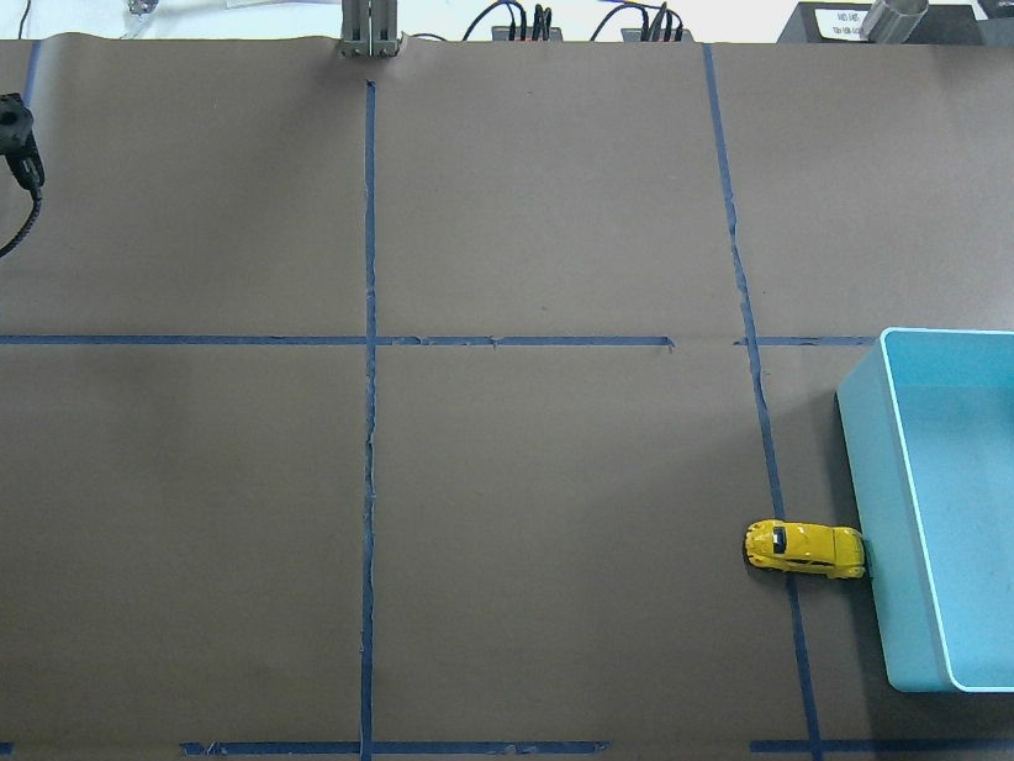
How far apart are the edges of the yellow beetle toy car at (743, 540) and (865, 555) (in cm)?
11.0
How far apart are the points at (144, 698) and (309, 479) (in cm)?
25.0
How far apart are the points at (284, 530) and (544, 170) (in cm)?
50.4
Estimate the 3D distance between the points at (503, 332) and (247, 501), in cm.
31.6
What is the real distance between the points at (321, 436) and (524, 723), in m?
0.331
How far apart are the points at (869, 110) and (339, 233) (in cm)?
64.3
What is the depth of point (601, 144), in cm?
98.6
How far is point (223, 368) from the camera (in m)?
0.890
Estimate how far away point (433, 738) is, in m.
0.761
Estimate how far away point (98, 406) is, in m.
0.866
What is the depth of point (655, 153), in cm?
98.1
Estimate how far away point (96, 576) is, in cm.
80.7
